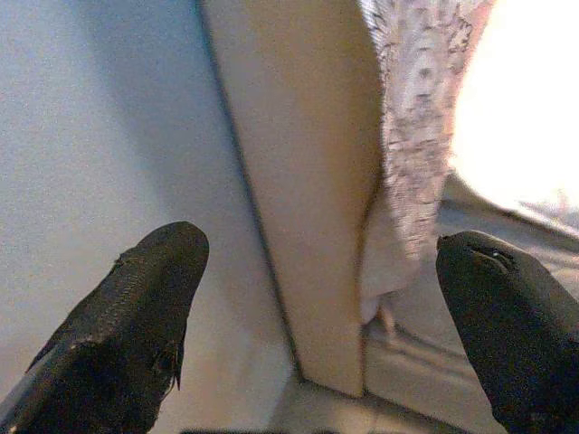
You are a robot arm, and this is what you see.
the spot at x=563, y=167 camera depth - 0.397 metres
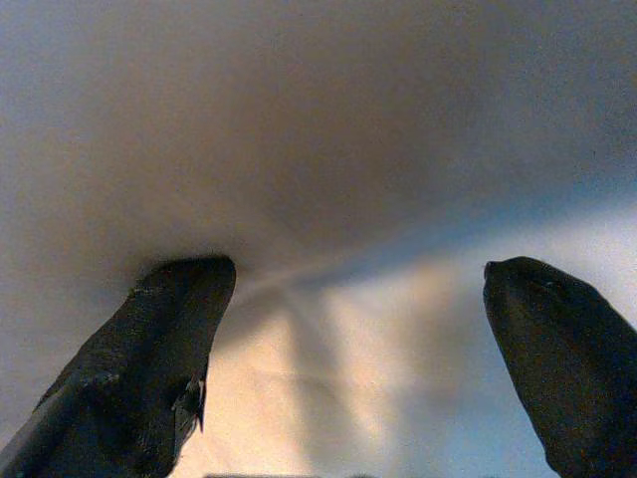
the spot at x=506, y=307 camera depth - 0.090 metres
